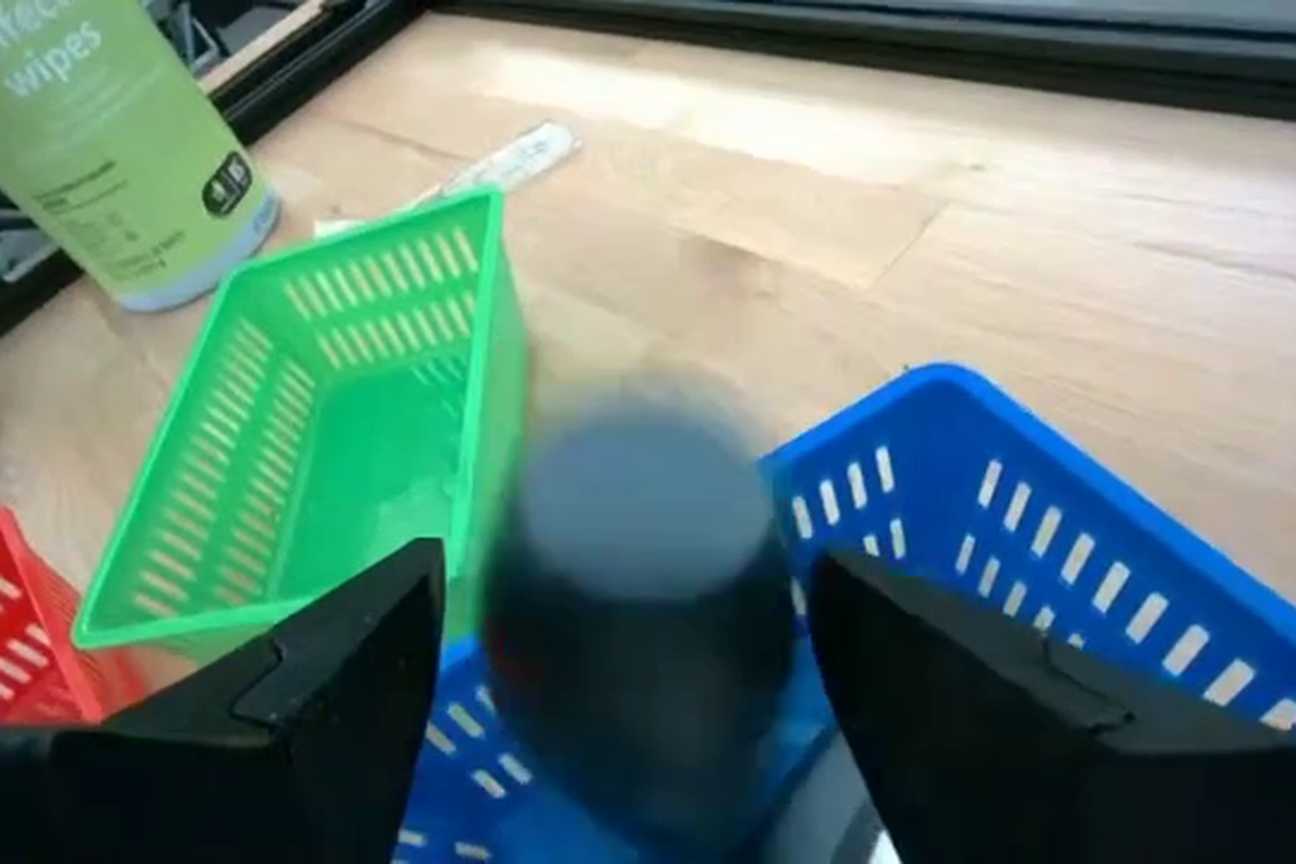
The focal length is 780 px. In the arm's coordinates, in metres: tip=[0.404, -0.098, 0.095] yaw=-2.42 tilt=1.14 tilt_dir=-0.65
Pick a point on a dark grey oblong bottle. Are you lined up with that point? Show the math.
Dark grey oblong bottle: pixel (642, 637)
Going straight down, the gripper lands at: (619, 573)
Offset right in the picture: about 0.002 m
Offset up in the picture: about -0.010 m
Picture right, in the arm's axes = (cos(yaw), sin(yaw)) = (cos(-2.42), sin(-2.42)) = (-0.751, -0.661)
Picture up, in the arm's axes = (-sin(yaw), cos(yaw)) = (0.661, -0.751)
Move = offset right * picture right + offset up * picture up = 0.002 * (-0.751, -0.661) + (-0.010) * (0.661, -0.751) = (-0.008, 0.006) m
Goal = tip + move = (0.404, -0.098) + (-0.008, 0.006) = (0.396, -0.092) m
Distance to move = sqrt((-0.008)^2 + 0.006^2) = 0.010 m
Lined up (within 0.02 m)? 0.010 < 0.02, so yes
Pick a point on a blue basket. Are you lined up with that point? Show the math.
Blue basket: pixel (934, 481)
Going straight down, the gripper lands at: (619, 573)
Offset right in the picture: about 0.053 m
Offset up in the picture: about 0.043 m
Picture right, in the arm's axes = (cos(yaw), sin(yaw)) = (cos(-2.42), sin(-2.42)) = (-0.751, -0.661)
Picture up, in the arm's axes = (-sin(yaw), cos(yaw)) = (0.661, -0.751)
Move = offset right * picture right + offset up * picture up = 0.053 * (-0.751, -0.661) + 0.043 * (0.661, -0.751) = (-0.011, -0.067) m
Goal = tip + move = (0.404, -0.098) + (-0.011, -0.067) = (0.393, -0.165) m
Distance to move = sqrt((-0.011)^2 + (-0.067)^2) = 0.068 m
Lined up (within 0.02 m)? 0.068 >= 0.02, so no
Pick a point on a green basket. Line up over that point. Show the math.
Green basket: pixel (337, 440)
Going straight down, the gripper lands at: (619, 573)
Offset right in the picture: about -0.136 m
Offset up in the picture: about 0.144 m
Picture right, in the arm's axes = (cos(yaw), sin(yaw)) = (cos(-2.42), sin(-2.42)) = (-0.751, -0.661)
Picture up, in the arm's axes = (-sin(yaw), cos(yaw)) = (0.661, -0.751)
Move = offset right * picture right + offset up * picture up = -0.136 * (-0.751, -0.661) + 0.144 * (0.661, -0.751) = (0.197, -0.018) m
Goal = tip + move = (0.404, -0.098) + (0.197, -0.018) = (0.601, -0.116) m
Distance to move = sqrt(0.197^2 + (-0.018)^2) = 0.198 m
Lined up to begin with (within 0.02 m)? 0.198 >= 0.02, so no
